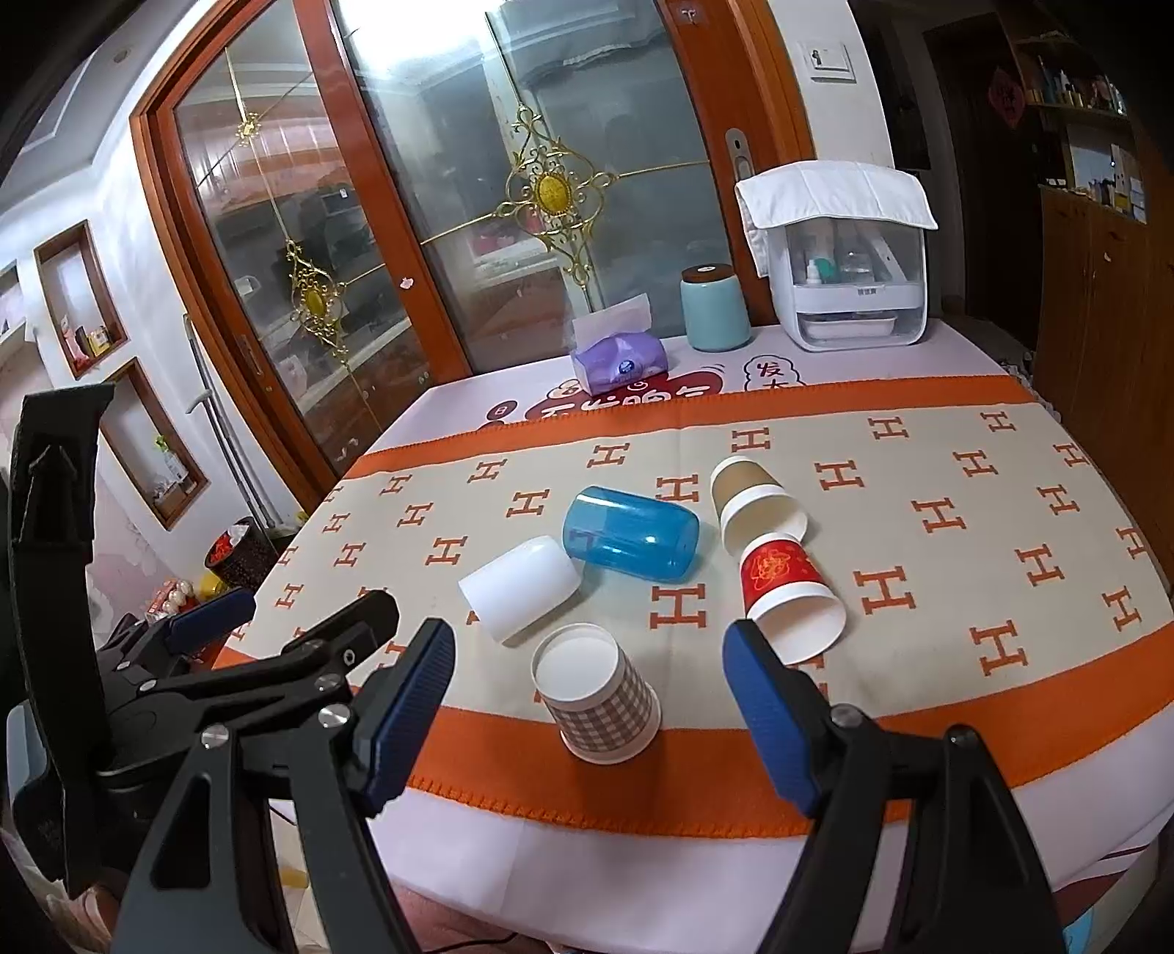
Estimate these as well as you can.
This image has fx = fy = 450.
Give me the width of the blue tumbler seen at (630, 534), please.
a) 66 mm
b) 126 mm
a
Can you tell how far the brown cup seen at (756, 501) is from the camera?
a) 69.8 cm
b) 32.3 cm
b
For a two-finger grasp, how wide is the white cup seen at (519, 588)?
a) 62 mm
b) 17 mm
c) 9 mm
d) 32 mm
a
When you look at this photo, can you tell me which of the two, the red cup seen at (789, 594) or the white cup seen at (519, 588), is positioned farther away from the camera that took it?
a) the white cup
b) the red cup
a
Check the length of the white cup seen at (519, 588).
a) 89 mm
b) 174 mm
a
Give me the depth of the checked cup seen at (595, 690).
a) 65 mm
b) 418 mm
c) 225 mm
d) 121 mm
c
